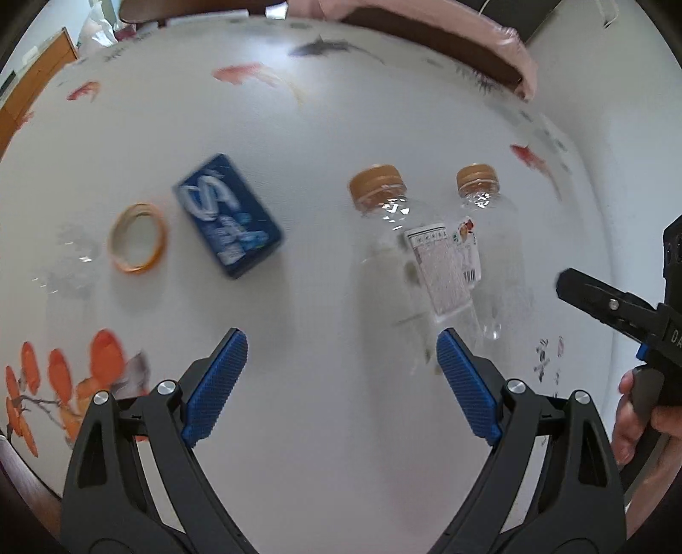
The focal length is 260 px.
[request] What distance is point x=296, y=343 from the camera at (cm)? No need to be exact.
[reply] Roughly 18 centimeters from the viewpoint.
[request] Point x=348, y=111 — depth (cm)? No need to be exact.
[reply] About 24 centimeters.
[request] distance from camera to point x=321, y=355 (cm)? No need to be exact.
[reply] Somewhere near 19 centimeters.
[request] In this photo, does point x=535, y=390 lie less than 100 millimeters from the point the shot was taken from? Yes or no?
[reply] no
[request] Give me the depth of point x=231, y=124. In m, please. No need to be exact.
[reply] Estimated at 0.21 meters.
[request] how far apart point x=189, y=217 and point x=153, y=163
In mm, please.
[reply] They're about 92 millimeters apart.
